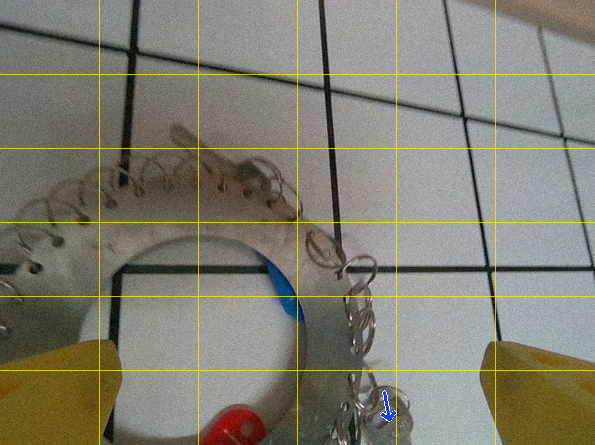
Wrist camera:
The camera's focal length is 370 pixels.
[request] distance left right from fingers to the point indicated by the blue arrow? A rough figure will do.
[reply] 4cm right.
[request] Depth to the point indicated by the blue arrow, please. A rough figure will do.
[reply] 17cm.
